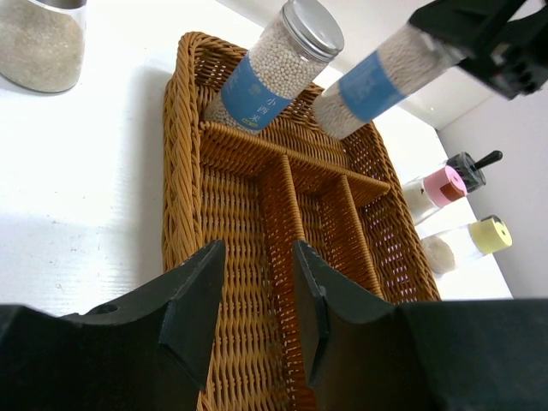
Prompt: how about point (50, 55), is it farther than 50 centimetres from the camera
A. No B. Yes
Response: A

Prompt: Find the depth of point (228, 55).
A. 35 centimetres B. 296 centimetres C. 145 centimetres D. 71 centimetres
Response: A

Prompt: Compare the depth of point (322, 43) and point (86, 324); which is closer to the camera?
A. point (86, 324) B. point (322, 43)
Response: A

Prompt: How far is point (393, 262) from me, looking through this camera?
A. 20 centimetres B. 80 centimetres C. 40 centimetres
Response: C

Prompt: does the camera sit more than 50 centimetres from point (344, 194)
A. No B. Yes
Response: A

